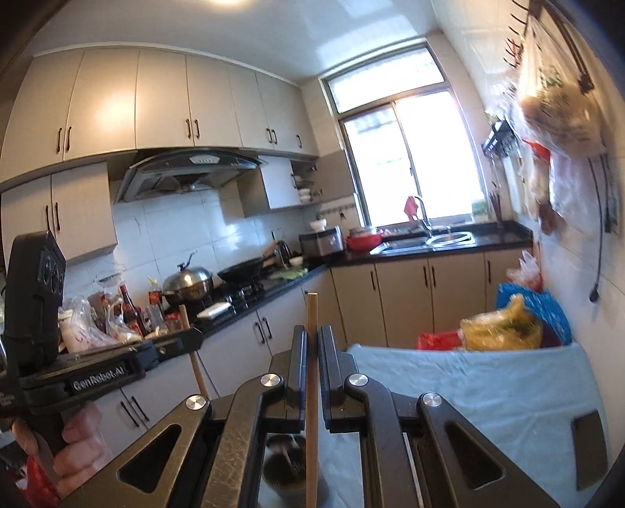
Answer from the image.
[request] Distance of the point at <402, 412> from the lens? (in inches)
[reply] About 2.5 in
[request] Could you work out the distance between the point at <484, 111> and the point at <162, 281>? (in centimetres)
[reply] About 260.7 cm
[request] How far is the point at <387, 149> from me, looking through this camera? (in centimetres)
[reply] About 188.7 cm
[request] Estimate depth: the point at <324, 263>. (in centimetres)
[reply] About 174.6 cm
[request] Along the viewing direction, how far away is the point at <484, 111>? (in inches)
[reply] About 46.0 in
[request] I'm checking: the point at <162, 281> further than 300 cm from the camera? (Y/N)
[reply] N
